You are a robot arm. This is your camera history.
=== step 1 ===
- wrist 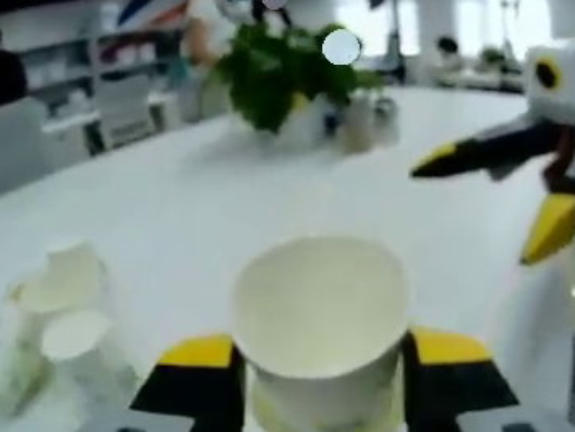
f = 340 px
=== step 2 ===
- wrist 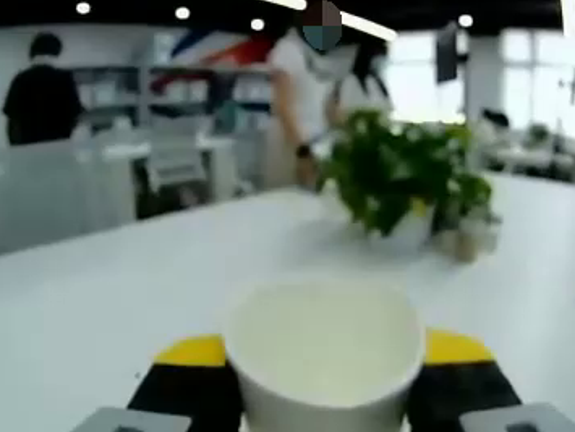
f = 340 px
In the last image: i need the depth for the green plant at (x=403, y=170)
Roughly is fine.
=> ~60 centimeters
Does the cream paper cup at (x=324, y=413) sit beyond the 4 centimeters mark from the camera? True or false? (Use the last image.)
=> true
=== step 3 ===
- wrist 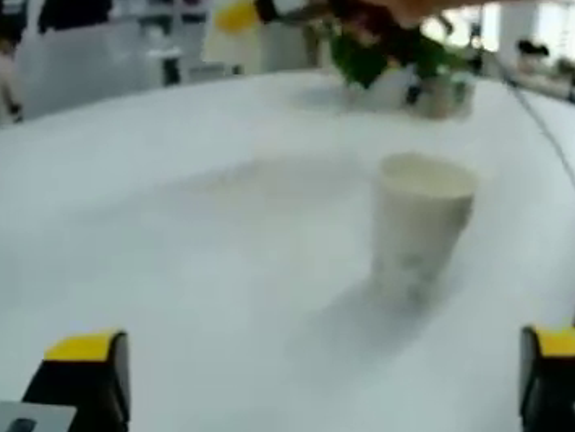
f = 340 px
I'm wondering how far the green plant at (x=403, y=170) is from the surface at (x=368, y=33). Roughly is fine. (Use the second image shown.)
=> ~574 centimeters
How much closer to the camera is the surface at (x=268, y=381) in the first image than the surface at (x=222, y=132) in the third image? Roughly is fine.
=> 54 centimeters
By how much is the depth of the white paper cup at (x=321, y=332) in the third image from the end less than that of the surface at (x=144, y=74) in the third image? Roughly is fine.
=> 93 centimeters
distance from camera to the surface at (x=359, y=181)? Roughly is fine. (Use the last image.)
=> ~45 centimeters
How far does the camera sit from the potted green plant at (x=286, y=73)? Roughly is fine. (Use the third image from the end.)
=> ~64 centimeters
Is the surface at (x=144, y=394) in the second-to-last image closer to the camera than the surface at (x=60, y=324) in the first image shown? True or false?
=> true
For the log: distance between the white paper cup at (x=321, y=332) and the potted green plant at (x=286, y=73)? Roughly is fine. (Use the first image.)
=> ~63 centimeters
